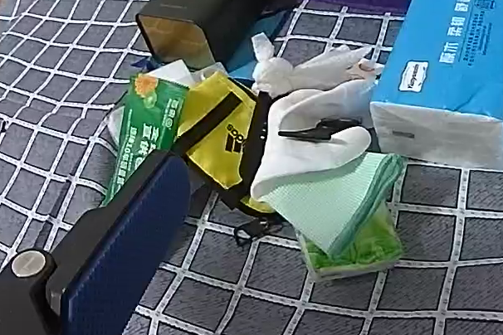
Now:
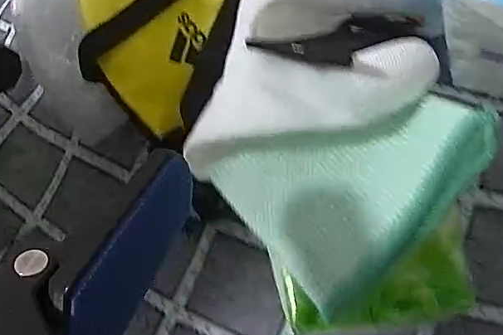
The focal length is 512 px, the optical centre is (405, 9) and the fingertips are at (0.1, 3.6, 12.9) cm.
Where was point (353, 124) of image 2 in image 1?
[333, 167]
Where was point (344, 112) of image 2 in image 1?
[329, 162]
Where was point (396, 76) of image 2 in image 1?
[351, 143]
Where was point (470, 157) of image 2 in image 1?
[388, 175]
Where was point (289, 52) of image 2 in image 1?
[299, 136]
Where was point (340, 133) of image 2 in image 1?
[327, 172]
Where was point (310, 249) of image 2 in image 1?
[317, 226]
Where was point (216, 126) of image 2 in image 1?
[265, 173]
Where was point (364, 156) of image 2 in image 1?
[339, 182]
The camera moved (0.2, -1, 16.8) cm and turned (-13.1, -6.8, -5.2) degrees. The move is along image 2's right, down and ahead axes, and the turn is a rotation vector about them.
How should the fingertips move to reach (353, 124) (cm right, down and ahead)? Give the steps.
In image 1: (333, 167)
Lens distortion: too large to triangulate
Depth by eye ≈ 13.8 cm
Right of the camera = (x − centre x) × depth ÷ focal length = (353 − 405) × 13.8 ÷ 512 = -1.4 cm
Down from the camera = (y − centre y) × depth ÷ focal length = (124 − 9) × 13.8 ÷ 512 = 3.1 cm
From the fingertips = (right, down, depth) − fingertips = (-1.4, 3.1, 13.8) − (0.1, 3.6, 12.9) = (-1.5, -0.5, 0.9) cm
Between the fingers? maybe
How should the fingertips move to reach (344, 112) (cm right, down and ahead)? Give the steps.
In image 1: (329, 162)
Lens distortion: too large to triangulate
Depth by eye ≈ 13.8 cm
Right of the camera = (x − centre x) × depth ÷ focal length = (344 − 405) × 13.8 ÷ 512 = -1.6 cm
Down from the camera = (y − centre y) × depth ÷ focal length = (112 − 9) × 13.8 ÷ 512 = 2.8 cm
From the fingertips = (right, down, depth) − fingertips = (-1.6, 2.8, 13.8) − (0.1, 3.6, 12.9) = (-1.7, -0.8, 0.9) cm
Between the fingers? maybe
